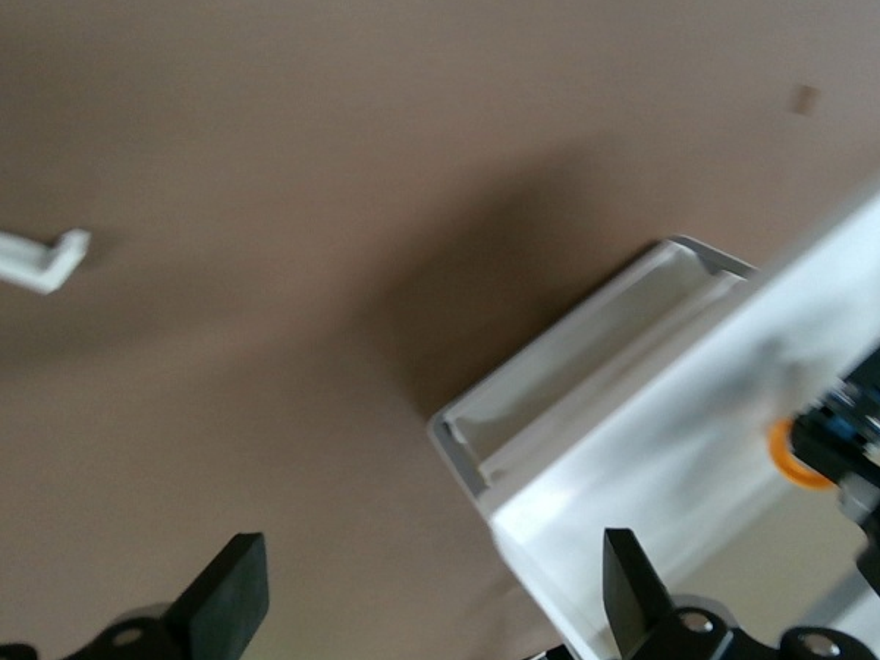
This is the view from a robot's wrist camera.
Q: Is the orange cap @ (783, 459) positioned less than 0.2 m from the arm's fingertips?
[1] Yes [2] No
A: 2
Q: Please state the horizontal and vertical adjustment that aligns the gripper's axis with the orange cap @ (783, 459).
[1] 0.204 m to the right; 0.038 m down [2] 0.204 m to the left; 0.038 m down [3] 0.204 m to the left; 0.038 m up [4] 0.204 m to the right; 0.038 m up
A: 1
